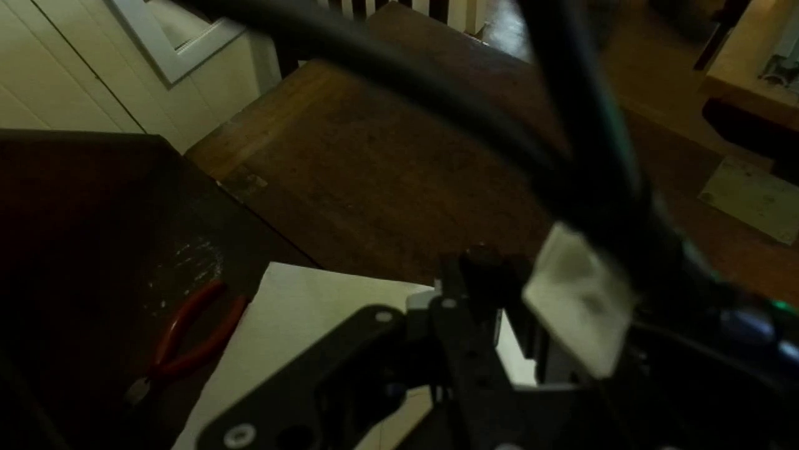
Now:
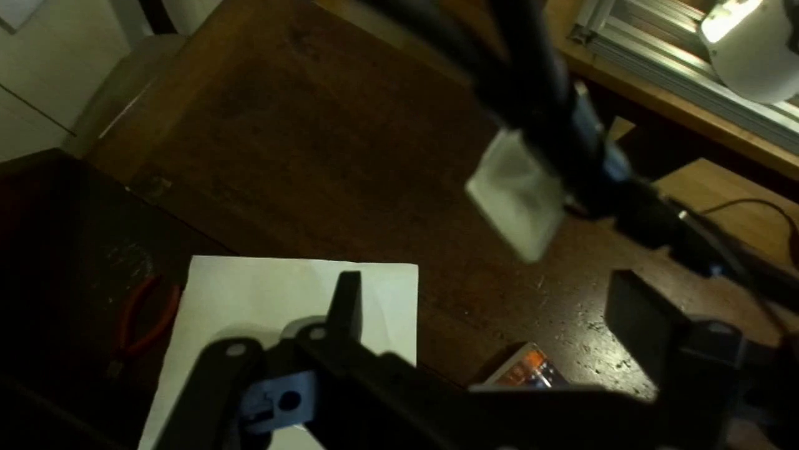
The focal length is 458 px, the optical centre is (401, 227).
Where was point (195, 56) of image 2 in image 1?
[321, 69]
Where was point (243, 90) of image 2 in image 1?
[364, 100]
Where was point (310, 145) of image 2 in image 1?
[432, 157]
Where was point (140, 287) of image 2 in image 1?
[201, 292]
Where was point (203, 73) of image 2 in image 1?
[326, 83]
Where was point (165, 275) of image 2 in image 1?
[232, 283]
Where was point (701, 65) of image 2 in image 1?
out of view
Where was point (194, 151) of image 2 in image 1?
[299, 153]
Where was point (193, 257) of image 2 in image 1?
[271, 265]
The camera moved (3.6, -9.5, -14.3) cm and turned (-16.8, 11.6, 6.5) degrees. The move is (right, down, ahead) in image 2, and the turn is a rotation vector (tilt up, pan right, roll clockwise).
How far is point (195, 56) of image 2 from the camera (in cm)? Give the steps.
In image 1: (321, 69)
Lens distortion: small
Without the rotation = (321, 69) rotated by (16.8, -11.6, -6.5) degrees = (166, -103)
Parallax in y = -103 − 56 = -159 px
Pixels from centre = -103 − 227 = -330 px
Depth = (focal length × move down − pixels from centre × move ahead) / parallax = (458 × (-9.5) − (-330) × (-14.3)) / (-159) = (-4351 − 4719) / (-159) = -9070 / (-159) = 57.0 cm
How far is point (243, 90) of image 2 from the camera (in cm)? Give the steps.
In image 1: (364, 100)
Lens distortion: small
Without the rotation = (364, 100) rotated by (16.8, -11.6, -6.5) degrees = (229, -61)
Parallax in y = -61 − 90 = -151 px
Pixels from centre = -61 − 227 = -288 px
Depth = (focal length × move down − pixels from centre × move ahead) / parallax = (458 × (-9.5) − (-288) × (-14.3)) / (-151) = (-4351 − 4118.4) / (-151) = -8469.4 / (-151) = 56.1 cm
